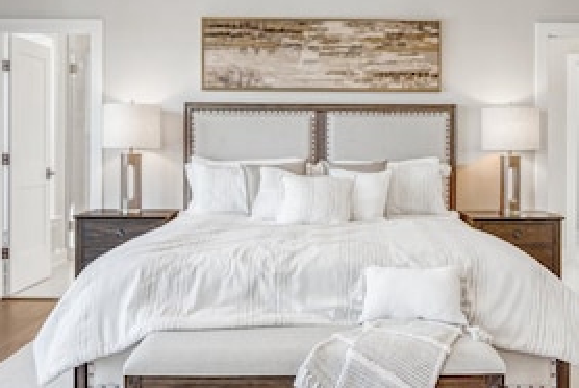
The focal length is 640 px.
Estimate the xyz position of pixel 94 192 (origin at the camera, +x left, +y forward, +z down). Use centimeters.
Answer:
(146, 497, -2)

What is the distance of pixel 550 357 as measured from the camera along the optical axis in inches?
103

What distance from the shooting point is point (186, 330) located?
259 cm

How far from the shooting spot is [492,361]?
2.26 metres

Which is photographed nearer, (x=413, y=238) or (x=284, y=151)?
(x=413, y=238)

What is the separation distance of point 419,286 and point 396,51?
2670 mm

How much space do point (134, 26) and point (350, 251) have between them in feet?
9.64

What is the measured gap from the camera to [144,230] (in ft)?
14.6

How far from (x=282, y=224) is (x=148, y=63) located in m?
1.92

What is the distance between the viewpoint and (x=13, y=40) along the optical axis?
5.05m

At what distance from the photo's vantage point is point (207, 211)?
433 centimetres

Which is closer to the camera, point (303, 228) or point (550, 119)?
point (303, 228)

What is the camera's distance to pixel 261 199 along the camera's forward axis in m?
4.14

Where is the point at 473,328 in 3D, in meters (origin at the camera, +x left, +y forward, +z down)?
(-0.72, 2.49, 0.52)

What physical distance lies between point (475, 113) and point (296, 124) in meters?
1.38

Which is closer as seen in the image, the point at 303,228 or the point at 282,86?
the point at 303,228

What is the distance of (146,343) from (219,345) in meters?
0.27

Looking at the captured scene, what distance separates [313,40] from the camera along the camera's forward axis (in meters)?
4.79

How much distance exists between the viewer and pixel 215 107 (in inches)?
191

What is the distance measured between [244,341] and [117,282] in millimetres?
656

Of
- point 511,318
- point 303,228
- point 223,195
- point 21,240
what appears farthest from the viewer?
point 21,240

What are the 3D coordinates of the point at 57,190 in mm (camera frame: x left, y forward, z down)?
(2305, 6581, -48)

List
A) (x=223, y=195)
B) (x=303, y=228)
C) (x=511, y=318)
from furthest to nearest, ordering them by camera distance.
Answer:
(x=223, y=195) > (x=303, y=228) > (x=511, y=318)
